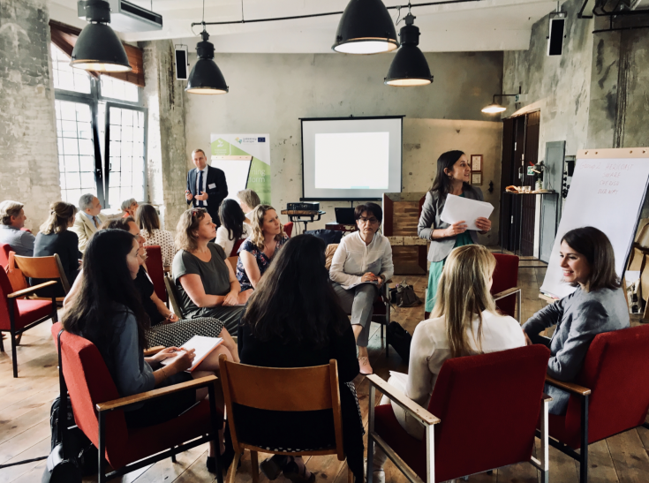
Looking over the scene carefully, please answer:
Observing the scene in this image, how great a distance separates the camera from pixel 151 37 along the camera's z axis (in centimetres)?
752

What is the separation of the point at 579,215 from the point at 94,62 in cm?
376

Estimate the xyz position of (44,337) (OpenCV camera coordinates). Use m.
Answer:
(-2.46, 0.84, 4.27)

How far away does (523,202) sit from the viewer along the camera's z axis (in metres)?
8.27

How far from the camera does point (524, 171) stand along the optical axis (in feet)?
27.2

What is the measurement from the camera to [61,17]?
6.46 metres

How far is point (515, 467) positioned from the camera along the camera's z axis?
235 cm

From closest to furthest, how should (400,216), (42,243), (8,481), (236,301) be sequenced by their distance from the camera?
1. (8,481)
2. (236,301)
3. (42,243)
4. (400,216)

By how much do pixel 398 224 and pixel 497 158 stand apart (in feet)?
11.2

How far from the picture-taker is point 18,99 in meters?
5.47

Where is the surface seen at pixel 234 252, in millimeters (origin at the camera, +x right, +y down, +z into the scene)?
(-797, 94, 4305)

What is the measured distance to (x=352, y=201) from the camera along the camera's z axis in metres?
9.33

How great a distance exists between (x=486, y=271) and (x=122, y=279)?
4.43ft

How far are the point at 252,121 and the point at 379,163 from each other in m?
2.57

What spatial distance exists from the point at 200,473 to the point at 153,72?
24.8 feet

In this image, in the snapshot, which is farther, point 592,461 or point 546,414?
point 592,461

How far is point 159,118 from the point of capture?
8.48m

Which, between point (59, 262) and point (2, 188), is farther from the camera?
point (2, 188)

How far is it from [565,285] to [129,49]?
24.6ft

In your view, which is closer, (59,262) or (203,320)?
(203,320)

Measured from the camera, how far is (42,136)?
5809mm

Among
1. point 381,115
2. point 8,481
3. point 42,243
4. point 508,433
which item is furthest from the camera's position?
point 381,115

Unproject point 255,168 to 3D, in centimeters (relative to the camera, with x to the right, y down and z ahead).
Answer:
(-131, -140, 928)
